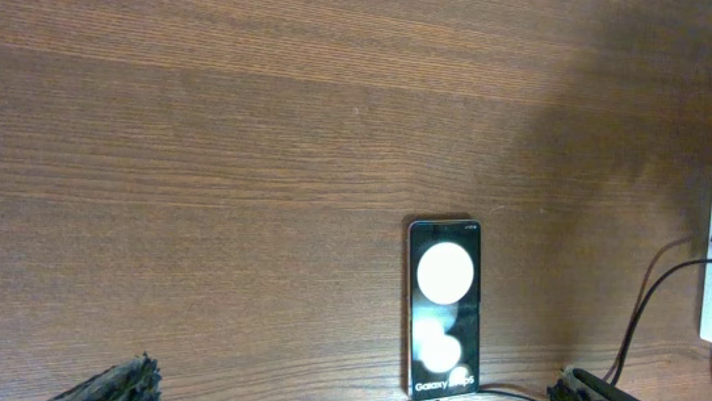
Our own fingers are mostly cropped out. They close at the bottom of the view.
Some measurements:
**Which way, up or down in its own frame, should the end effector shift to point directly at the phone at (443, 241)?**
down

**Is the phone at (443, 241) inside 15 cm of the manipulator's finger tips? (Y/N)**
N

